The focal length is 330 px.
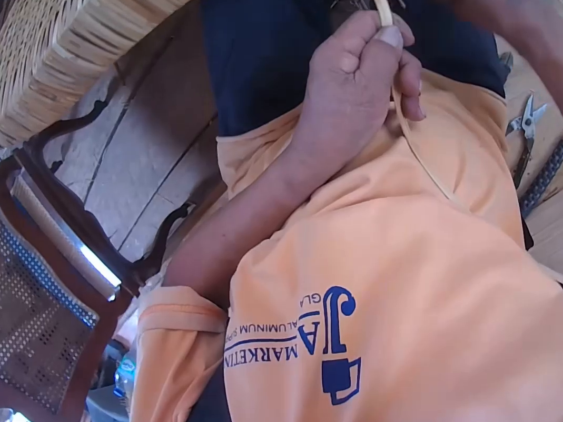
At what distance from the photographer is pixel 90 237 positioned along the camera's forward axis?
732 mm

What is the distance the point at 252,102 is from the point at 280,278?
8.42 inches

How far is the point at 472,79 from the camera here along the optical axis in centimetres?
29.5

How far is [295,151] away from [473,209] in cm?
14.1

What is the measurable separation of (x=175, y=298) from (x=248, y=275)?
0.069 meters

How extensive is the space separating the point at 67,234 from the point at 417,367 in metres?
0.853

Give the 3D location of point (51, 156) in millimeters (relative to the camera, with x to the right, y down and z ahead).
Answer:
(-1149, -260, 1276)

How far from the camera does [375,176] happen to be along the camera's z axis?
0.704 ft

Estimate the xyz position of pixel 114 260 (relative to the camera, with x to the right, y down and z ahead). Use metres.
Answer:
(-0.446, 0.126, 0.766)

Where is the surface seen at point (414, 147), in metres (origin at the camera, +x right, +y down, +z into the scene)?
(0.099, -0.048, 0.225)

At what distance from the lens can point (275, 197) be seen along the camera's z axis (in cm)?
24.3

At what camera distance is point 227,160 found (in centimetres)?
39.9

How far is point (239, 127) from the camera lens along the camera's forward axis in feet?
1.153

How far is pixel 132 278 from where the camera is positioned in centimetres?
78.1

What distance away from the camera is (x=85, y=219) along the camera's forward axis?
0.734 m

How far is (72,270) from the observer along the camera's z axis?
78.7cm

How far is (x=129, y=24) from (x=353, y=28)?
0.642ft
